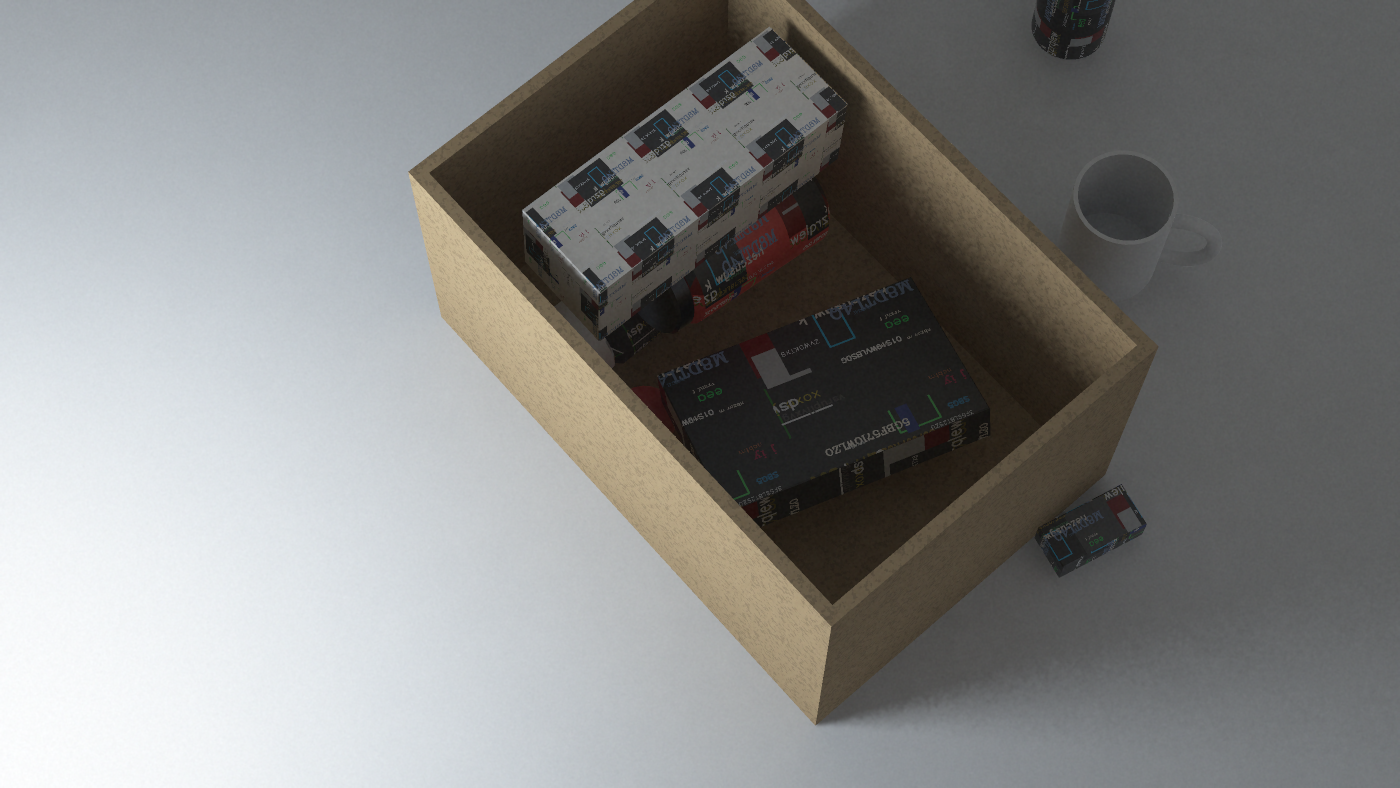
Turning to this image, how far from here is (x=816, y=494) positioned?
1.655 meters

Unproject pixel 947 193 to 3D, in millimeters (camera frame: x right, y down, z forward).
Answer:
(153, -124, 1626)

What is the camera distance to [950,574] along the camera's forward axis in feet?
5.321

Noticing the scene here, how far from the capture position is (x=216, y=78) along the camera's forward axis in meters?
1.860

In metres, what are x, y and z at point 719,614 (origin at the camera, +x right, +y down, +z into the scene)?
(0.013, 0.142, 1.698)

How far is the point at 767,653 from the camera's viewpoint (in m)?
1.659

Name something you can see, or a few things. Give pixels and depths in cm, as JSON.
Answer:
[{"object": "box", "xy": [683, 183], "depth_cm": 159.6}]

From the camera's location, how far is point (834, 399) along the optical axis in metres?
1.673

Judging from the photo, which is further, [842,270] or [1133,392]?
[842,270]

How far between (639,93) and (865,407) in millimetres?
257

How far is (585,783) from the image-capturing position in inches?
65.80

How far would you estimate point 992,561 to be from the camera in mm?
1693

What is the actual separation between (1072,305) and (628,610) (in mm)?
358

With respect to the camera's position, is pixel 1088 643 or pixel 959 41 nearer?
pixel 1088 643

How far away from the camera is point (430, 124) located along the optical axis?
1846mm

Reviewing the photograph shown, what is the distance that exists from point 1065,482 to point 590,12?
0.500m

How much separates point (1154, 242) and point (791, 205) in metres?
0.241

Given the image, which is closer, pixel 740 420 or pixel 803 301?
pixel 740 420
